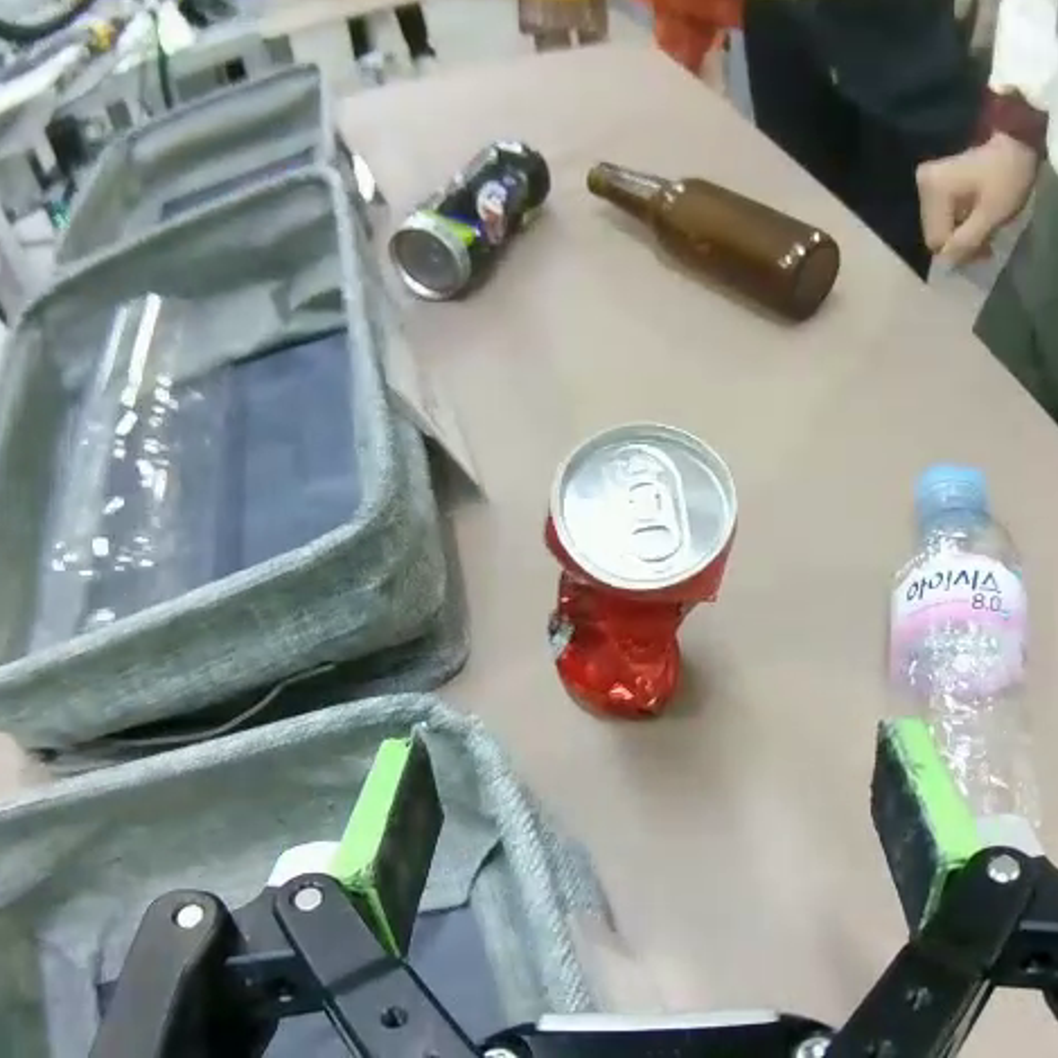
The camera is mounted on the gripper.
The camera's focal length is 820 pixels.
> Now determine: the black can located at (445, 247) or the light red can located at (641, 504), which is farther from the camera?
the black can
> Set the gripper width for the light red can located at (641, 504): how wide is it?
4.7 cm
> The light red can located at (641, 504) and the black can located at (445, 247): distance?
31.6 cm
